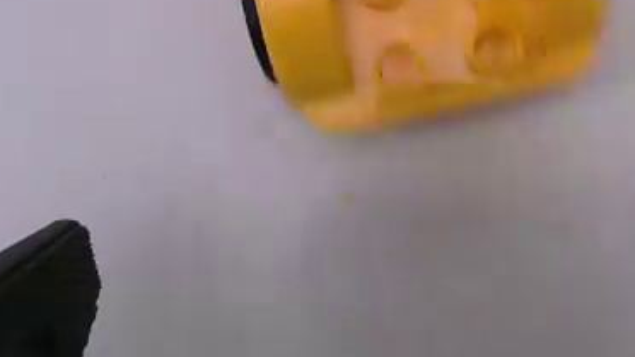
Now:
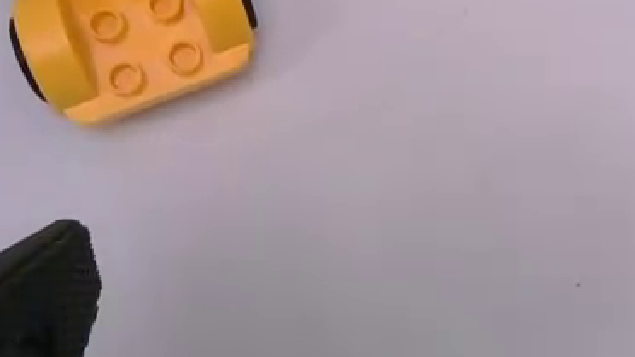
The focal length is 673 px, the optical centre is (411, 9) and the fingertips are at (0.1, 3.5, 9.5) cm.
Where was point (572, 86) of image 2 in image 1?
out of view
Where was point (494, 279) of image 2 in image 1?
out of view
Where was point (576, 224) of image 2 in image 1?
out of view
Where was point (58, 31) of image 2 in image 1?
out of view
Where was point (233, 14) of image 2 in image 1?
out of view
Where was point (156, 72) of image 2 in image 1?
[444, 64]
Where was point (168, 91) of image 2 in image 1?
[458, 96]
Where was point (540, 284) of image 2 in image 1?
out of view
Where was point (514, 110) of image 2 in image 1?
out of view
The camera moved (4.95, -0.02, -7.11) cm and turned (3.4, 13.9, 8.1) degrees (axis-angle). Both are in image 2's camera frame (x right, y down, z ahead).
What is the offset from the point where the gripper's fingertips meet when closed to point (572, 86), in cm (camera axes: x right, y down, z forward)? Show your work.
Match in image 1: out of view, so can't triangulate
Depth: about 22.5 cm
Right of the camera = (x - centre x) * depth / focal length = (572 - 411) * 22.5 / 673 = 5.4 cm
Down from the camera = (y - centre y) * depth / focal length = (86 - 9) * 22.5 / 673 = 2.6 cm
Offset = (right, down, depth) - fingertips = (5.4, 2.6, 22.5) - (0.1, 3.5, 9.5) = (5.3, -0.9, 13.0) cm
Is that point where the fingertips would close? no
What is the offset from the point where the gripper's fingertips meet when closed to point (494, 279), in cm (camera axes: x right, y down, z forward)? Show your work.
Match in image 1: out of view, so can't triangulate
Depth: about 20.4 cm
Right of the camera = (x - centre x) * depth / focal length = (494 - 411) * 20.4 / 673 = 2.5 cm
Down from the camera = (y - centre y) * depth / focal length = (279 - 9) * 20.4 / 673 = 8.2 cm
Offset = (right, down, depth) - fingertips = (2.5, 8.2, 20.4) - (0.1, 3.5, 9.5) = (2.4, 4.7, 10.9) cm
Is that point where the fingertips would close? no
